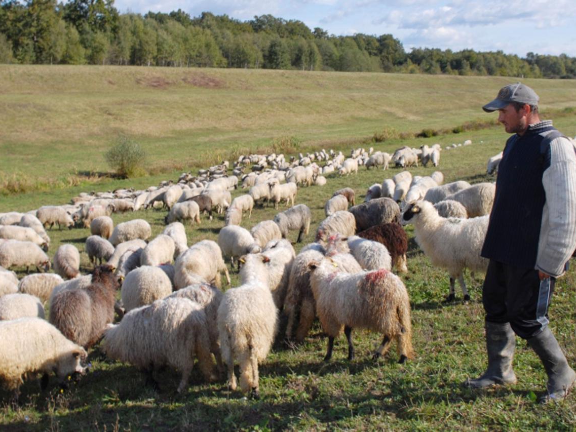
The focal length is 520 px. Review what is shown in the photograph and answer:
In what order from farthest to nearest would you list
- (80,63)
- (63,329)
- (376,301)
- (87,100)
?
(80,63) > (87,100) > (63,329) > (376,301)

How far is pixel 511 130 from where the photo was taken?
433 cm

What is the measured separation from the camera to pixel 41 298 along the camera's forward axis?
9713 millimetres

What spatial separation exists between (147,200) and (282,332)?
1502cm

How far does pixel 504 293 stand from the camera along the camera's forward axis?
14.6 feet

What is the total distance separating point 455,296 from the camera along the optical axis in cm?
780

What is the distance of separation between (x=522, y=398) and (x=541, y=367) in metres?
0.72

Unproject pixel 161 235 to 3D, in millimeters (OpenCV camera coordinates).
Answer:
(-2839, 442, 11702)

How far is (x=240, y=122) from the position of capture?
173 feet

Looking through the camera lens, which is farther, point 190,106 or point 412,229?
point 190,106

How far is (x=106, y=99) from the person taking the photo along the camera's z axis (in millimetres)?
53348

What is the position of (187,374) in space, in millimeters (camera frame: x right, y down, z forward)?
(-1144, 1807, 5956)

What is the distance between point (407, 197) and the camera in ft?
46.7

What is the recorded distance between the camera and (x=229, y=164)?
33708 millimetres

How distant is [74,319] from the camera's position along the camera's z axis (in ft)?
23.1

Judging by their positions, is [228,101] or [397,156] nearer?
[397,156]

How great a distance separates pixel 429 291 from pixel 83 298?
5.13m

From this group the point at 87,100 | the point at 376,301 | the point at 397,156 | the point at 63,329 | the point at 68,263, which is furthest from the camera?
the point at 87,100

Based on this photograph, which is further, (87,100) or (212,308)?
(87,100)

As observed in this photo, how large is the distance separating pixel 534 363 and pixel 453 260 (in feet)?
9.12

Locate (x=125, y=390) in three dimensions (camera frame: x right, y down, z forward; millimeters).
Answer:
(-1877, 2023, 6041)

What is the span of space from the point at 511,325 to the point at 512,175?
122cm

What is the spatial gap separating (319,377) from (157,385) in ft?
6.43
